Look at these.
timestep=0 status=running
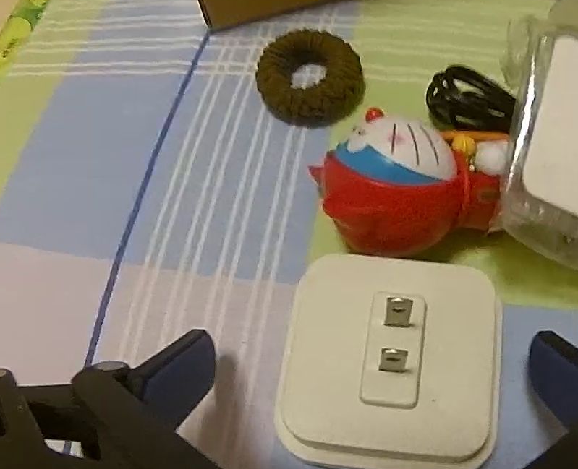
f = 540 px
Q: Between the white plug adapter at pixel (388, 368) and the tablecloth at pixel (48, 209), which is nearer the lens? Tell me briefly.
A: The white plug adapter is nearer the lens.
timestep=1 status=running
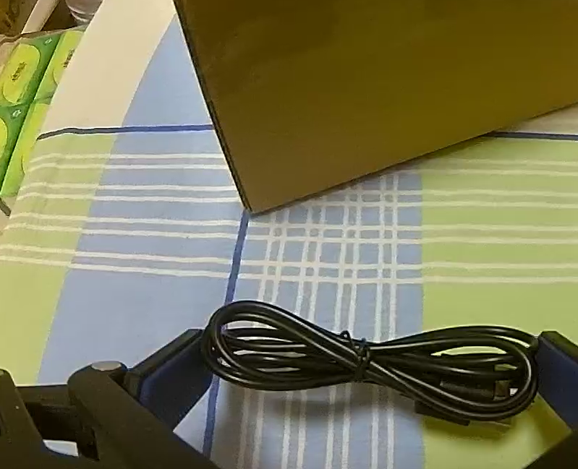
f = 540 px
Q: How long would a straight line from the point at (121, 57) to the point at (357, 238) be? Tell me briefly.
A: Looks like 17.4 centimeters.
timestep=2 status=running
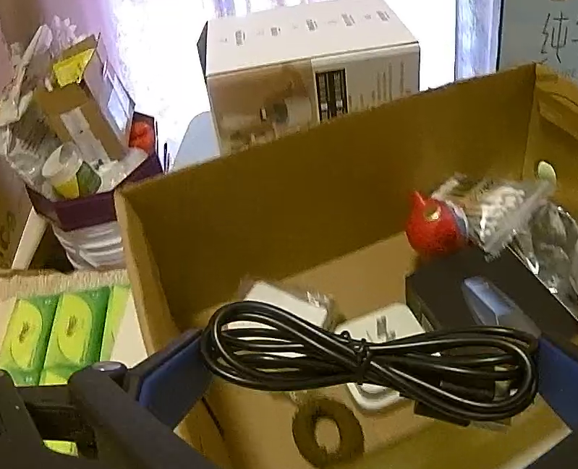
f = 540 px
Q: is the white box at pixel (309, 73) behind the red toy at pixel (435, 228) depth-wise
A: yes
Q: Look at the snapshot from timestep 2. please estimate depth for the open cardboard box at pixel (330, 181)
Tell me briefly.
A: 37.2 centimeters from the camera.
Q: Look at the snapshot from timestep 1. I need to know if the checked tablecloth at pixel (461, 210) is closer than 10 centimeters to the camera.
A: no
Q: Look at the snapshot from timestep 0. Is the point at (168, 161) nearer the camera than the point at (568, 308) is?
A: no
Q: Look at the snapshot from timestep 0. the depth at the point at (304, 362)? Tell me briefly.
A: Its depth is about 13.7 centimeters.
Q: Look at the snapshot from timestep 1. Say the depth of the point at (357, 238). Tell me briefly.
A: Approximately 20.4 centimeters.
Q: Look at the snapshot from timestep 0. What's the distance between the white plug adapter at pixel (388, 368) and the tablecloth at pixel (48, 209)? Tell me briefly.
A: Somewhere around 15.5 centimeters.
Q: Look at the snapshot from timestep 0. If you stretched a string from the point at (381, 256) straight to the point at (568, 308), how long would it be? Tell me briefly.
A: Just about 6.6 centimeters.
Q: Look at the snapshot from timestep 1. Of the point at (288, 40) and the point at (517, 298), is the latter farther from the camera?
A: yes
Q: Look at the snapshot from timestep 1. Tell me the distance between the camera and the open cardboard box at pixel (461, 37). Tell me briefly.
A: Roughly 16.1 centimeters from the viewpoint.
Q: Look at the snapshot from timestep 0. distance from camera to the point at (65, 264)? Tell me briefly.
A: Around 19.7 centimeters.
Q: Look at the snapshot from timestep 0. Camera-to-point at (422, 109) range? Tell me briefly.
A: It's about 20.7 centimeters away.
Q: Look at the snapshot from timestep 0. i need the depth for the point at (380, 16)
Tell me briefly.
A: It's roughly 23.6 centimeters from the lens.
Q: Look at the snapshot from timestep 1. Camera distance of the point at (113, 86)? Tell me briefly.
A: The point at (113, 86) sits about 27.0 centimeters away.
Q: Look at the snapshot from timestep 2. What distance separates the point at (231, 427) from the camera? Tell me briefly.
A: About 33.1 centimeters.
